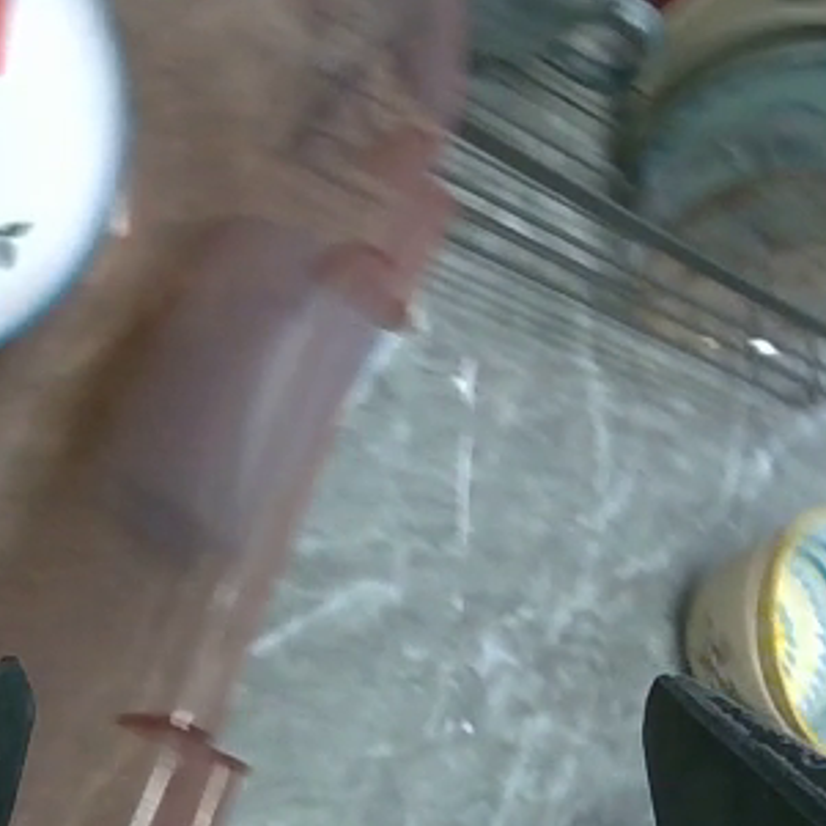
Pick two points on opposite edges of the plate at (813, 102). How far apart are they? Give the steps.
True size ≈ 6.3 cm
Edge pixels: (756, 43), (784, 169)
Size in the image = √((784 - 756)² + (169 - 43)²) = 129 px
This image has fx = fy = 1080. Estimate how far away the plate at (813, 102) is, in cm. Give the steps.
Distance from the camera = focal length × true size / size in the image = 1080 × 6.3 / 129 = 52.7 cm
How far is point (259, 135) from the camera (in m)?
0.46
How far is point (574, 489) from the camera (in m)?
0.55
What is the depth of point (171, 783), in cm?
23.0
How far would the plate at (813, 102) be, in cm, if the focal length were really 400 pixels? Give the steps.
Distance from the camera = focal length × true size / size in the image = 400 × 6.3 / 129 = 19.5 cm
